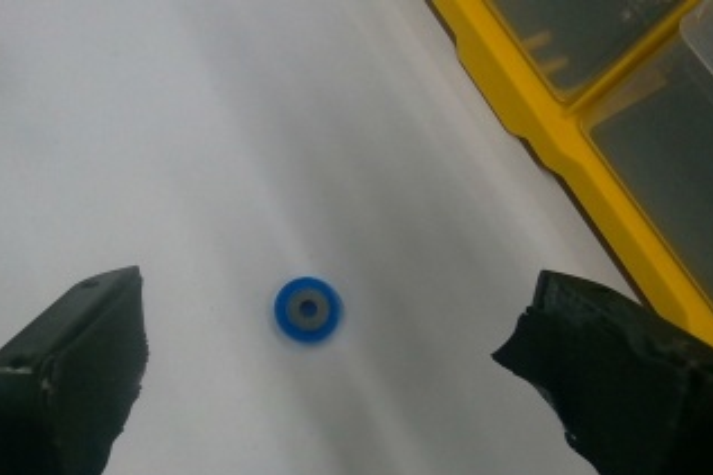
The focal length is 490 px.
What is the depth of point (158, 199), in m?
0.231
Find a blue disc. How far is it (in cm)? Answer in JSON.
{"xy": [307, 309], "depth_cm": 21.8}
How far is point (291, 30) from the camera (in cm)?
25.6
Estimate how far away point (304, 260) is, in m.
0.227
